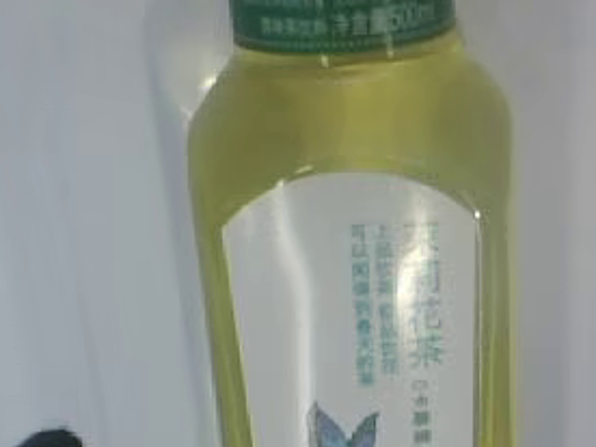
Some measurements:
Say how far point (422,372) is from point (491,29). I need it in m. Roughly is fine.
Looks like 0.08 m.
For this photo, is point (422,372) or point (98,57) closer to the camera?
The nearer one is point (422,372).
Work out how far point (549,160) is from the camera's viewpoint. I need it in m. Roughly is fine.
It's about 0.24 m away.
